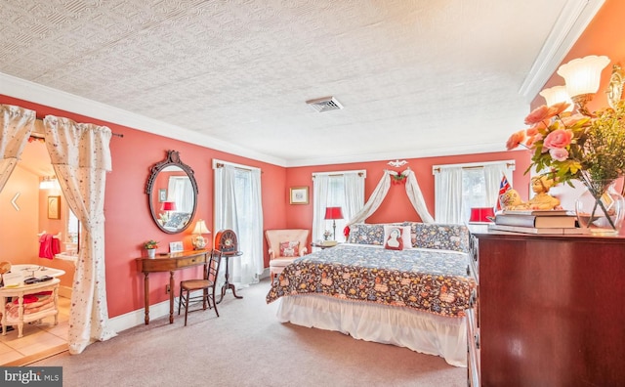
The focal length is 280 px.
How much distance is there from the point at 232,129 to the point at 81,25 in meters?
2.30

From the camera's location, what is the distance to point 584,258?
89 cm

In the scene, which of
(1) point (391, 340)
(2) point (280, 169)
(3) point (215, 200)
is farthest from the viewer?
(2) point (280, 169)

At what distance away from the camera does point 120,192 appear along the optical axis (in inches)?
132

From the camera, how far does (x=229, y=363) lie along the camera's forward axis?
262 centimetres

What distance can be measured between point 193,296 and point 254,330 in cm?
147

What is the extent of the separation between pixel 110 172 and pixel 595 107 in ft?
13.7

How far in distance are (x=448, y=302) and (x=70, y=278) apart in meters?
5.38

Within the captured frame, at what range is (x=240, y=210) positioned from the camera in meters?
5.28

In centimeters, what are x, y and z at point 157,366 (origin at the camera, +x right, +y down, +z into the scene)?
(-138, 155, 254)

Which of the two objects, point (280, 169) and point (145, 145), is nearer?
point (145, 145)

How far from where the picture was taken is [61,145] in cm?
279

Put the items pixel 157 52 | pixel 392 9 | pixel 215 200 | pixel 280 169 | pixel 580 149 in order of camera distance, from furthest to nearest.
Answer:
pixel 280 169, pixel 215 200, pixel 157 52, pixel 392 9, pixel 580 149

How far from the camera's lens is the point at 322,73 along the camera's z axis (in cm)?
239

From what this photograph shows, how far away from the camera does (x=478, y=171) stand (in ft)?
16.2

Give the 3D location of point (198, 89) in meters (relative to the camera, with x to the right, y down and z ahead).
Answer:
(-1.09, -1.00, 2.72)

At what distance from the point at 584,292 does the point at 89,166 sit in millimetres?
3831

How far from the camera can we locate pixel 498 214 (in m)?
1.25

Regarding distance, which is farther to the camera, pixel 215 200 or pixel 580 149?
pixel 215 200

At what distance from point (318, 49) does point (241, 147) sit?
135 inches

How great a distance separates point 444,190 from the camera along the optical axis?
16.8 ft

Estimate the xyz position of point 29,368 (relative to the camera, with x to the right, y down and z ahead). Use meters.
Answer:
(-2.46, 1.52, 2.47)

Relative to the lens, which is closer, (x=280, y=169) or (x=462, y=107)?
(x=462, y=107)
